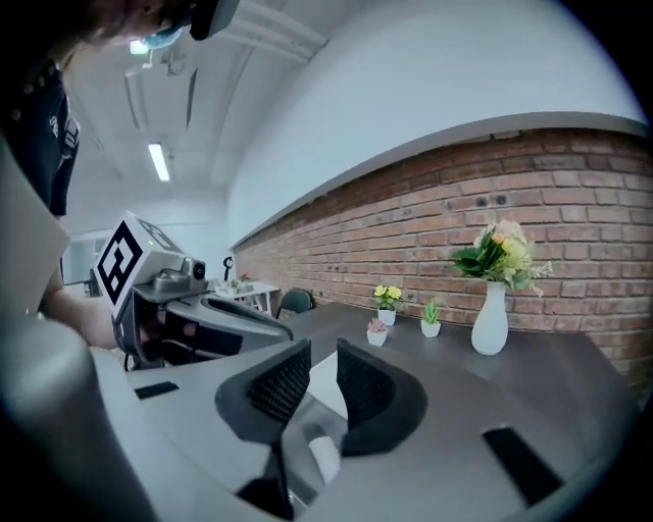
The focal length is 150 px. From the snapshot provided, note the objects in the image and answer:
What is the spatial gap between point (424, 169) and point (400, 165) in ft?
0.37

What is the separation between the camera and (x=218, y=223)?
9.803 ft

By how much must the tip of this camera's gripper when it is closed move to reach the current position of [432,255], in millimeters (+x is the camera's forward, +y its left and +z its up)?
(421, -411, 78)

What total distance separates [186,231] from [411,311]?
3.91 meters

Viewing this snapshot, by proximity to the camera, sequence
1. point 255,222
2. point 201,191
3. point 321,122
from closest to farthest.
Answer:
1. point 321,122
2. point 255,222
3. point 201,191

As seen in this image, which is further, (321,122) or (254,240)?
(254,240)

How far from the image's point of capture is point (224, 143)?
1828 mm

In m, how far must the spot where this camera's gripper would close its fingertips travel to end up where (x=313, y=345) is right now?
0.43

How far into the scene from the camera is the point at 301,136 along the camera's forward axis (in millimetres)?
864

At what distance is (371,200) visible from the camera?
700mm

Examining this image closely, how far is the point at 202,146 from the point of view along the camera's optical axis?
5.721 feet

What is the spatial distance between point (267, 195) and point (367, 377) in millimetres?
1486

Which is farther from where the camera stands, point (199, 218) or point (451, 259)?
point (199, 218)

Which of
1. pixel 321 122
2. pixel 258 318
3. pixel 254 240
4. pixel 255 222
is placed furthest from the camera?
pixel 254 240

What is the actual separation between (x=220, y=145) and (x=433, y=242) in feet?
10.10

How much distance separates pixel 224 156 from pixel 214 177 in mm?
795

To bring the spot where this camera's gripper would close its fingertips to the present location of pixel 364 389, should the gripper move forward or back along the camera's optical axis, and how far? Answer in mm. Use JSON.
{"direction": "back", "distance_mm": 35}

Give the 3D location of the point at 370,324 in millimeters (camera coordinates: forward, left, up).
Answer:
(450, -136, -195)

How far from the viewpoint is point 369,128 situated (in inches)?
20.40

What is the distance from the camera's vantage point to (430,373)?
0.902 feet

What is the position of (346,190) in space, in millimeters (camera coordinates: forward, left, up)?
(804, -108, 396)

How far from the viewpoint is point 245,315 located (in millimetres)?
146

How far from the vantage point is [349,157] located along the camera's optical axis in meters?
0.61

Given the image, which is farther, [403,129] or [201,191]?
[201,191]

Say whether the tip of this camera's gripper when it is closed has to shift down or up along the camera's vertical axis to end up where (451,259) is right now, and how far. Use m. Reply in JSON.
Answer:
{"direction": "up", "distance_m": 0.062}

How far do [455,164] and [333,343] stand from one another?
0.78 m

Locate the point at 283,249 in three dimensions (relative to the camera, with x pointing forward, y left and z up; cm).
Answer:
(138.3, 40.0, 11.5)
